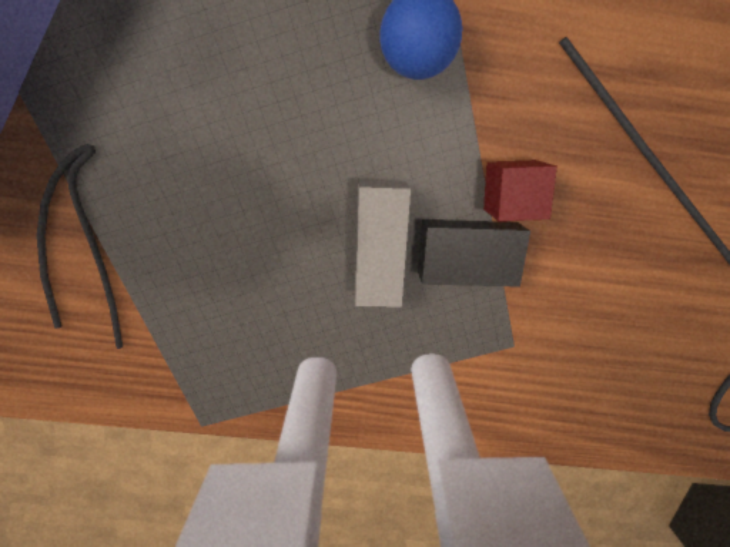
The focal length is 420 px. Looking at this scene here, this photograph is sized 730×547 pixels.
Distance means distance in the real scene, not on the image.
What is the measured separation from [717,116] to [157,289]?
0.380 m

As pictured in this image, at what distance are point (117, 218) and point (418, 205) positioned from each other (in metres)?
0.196

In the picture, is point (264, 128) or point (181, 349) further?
point (181, 349)

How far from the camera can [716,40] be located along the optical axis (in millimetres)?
245

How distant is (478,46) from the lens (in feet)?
0.796

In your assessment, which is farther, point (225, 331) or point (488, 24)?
point (225, 331)

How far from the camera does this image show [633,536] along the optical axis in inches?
52.27

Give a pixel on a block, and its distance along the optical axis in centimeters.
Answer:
(381,242), 25.5 centimeters

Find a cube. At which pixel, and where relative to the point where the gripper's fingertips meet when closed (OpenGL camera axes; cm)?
(519, 190), offset (8.6, 7.7, -11.1)

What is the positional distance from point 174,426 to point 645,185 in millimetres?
386

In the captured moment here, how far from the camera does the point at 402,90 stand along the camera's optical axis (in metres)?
0.249

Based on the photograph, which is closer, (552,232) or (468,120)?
(468,120)

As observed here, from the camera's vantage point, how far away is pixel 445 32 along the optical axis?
0.203 m

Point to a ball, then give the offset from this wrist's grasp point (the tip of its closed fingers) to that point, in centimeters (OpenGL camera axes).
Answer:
(421, 36), offset (2.4, 14.4, -7.1)

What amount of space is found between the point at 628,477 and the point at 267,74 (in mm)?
1479

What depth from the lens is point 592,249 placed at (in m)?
0.290

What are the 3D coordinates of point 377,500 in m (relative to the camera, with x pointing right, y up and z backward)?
(0.036, -0.673, -1.242)

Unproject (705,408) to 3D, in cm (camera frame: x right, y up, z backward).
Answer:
(27.8, -11.0, -34.4)

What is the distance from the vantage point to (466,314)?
1.001 feet

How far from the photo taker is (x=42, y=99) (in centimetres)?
24.6
